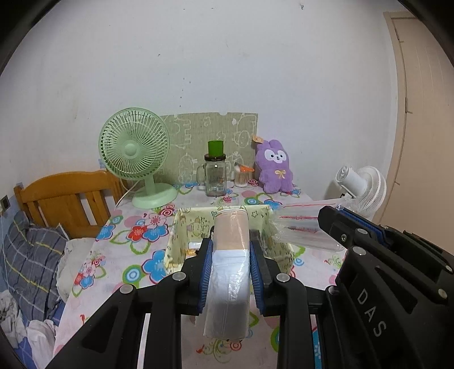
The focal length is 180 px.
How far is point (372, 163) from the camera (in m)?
0.86
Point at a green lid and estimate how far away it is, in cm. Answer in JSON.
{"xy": [215, 148], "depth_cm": 54.5}
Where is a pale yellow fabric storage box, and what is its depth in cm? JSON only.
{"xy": [193, 227], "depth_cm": 36.6}
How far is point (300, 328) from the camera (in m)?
0.04
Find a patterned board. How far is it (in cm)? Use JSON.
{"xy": [210, 136], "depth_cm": 64.8}
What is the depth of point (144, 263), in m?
0.33
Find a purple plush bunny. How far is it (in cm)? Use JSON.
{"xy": [274, 167], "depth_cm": 61.8}
